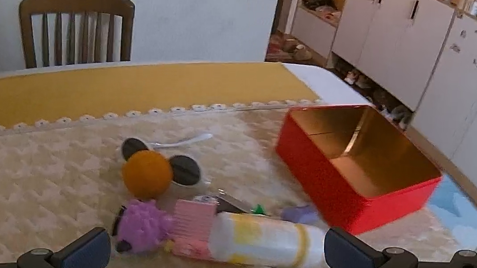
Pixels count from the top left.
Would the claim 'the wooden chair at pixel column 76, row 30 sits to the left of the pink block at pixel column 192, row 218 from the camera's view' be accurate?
Yes
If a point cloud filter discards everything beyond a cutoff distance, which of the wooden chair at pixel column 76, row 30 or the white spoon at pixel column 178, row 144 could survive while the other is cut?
The white spoon
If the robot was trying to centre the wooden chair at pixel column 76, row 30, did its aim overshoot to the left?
No
